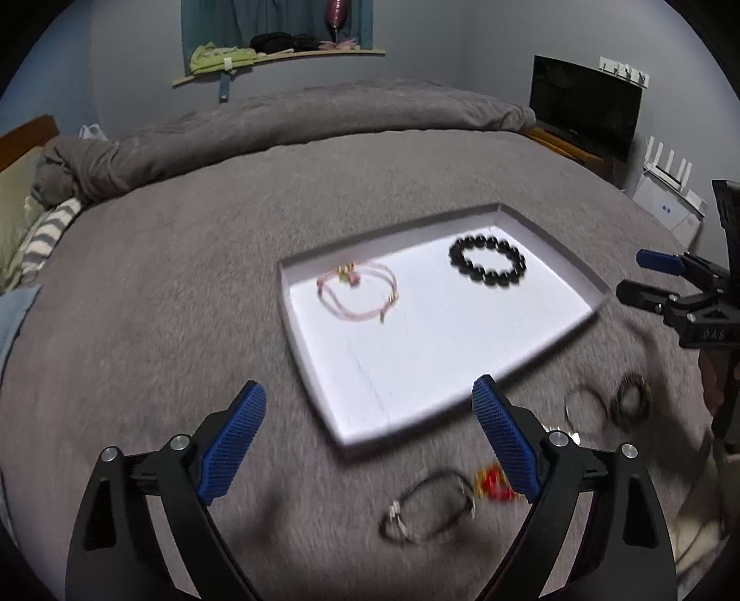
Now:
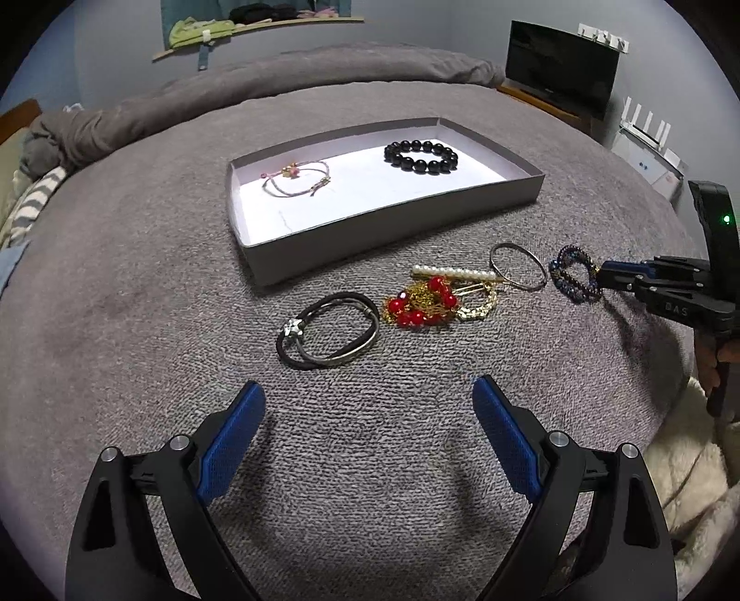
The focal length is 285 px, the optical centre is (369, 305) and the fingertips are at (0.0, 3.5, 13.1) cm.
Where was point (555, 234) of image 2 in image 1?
[616, 361]
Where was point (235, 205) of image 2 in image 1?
[294, 331]
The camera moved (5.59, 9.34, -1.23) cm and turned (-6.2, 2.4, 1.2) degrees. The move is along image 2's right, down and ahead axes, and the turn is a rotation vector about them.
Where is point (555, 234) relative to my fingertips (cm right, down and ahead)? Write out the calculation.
Match in image 1: (616, 361)
Lens distortion: too large to triangulate
Depth ≈ 22.1 cm
Right of the camera ≈ 17.4 cm
Down from the camera ≈ -6.7 cm
Offset = (right, down, depth) - fingertips = (17.4, -6.7, 22.1) - (0.0, 3.5, 13.1) = (17.4, -10.2, 9.0) cm
Between the fingers? no
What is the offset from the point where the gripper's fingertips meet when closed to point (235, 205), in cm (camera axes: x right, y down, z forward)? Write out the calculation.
Match in image 1: (294, 331)
Lens distortion: too large to triangulate
Depth ≈ 22.6 cm
Right of the camera ≈ -12.1 cm
Down from the camera ≈ -9.1 cm
Offset = (right, down, depth) - fingertips = (-12.1, -9.1, 22.6) - (0.0, 3.5, 13.1) = (-12.1, -12.6, 9.5) cm
Between the fingers? no
